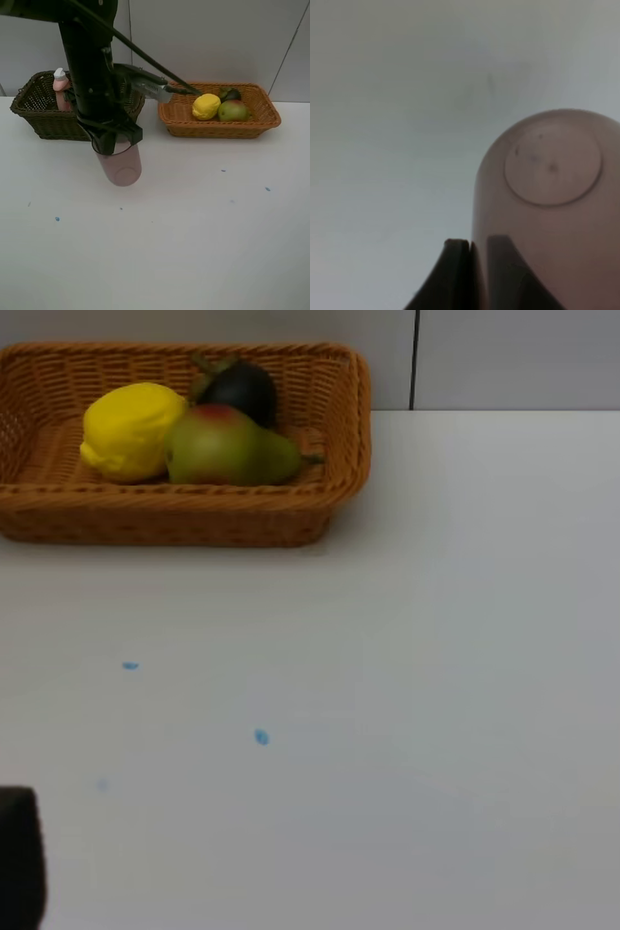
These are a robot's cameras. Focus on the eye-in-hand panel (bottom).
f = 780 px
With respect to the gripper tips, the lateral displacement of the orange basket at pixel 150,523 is 5 inches to the left.
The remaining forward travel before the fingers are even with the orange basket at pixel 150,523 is 16 inches.
